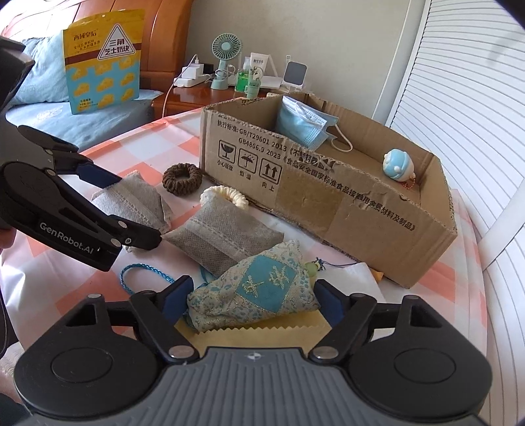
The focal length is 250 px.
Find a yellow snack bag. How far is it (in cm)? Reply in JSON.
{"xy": [102, 45], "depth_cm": 45.3}
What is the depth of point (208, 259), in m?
0.172
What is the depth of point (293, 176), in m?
0.200
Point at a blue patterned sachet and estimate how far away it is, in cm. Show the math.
Position in the image: (268, 284)
Edge pixels: (238, 262), (257, 321)
Apparent size = √((257 - 238)² + (321 - 262)²) = 62 px
Actual size ≈ 3.7 cm
Depth = focal length × actual size / apparent size = 250 × 3.7 / 62 = 14.9 cm
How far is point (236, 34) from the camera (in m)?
0.763
